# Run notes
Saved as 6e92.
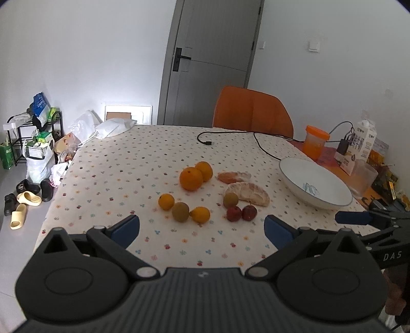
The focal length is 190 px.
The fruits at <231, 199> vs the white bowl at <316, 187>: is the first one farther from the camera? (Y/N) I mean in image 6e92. N
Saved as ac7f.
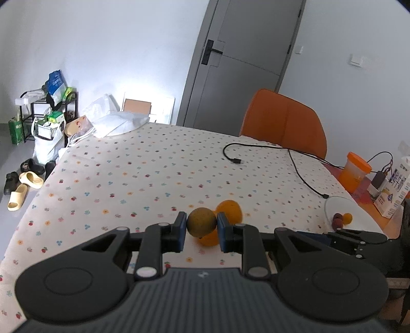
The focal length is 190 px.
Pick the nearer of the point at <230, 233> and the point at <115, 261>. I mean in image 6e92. point at <115, 261>
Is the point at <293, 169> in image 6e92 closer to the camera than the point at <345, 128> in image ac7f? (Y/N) Y
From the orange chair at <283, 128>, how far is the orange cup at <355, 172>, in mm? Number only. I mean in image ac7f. 415
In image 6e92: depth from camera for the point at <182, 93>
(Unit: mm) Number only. 1725
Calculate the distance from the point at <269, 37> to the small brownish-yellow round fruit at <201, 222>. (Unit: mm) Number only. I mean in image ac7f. 1867
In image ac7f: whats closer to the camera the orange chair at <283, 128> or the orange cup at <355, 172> orange cup
